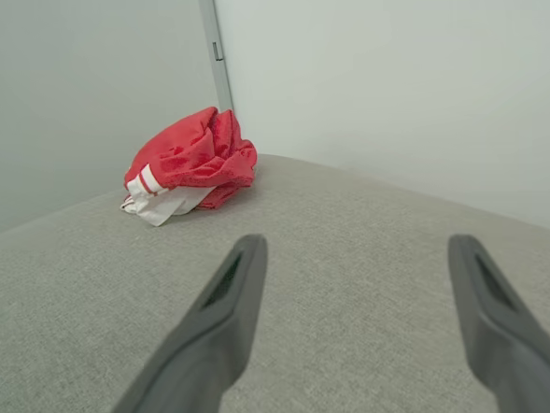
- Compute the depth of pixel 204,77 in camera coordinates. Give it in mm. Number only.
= 972
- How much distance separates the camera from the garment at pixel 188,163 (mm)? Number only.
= 465
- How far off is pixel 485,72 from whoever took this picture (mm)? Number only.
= 556
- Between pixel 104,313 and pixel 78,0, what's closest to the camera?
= pixel 104,313
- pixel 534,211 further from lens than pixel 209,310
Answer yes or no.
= Yes
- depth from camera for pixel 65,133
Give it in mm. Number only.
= 834
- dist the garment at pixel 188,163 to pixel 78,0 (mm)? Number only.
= 493
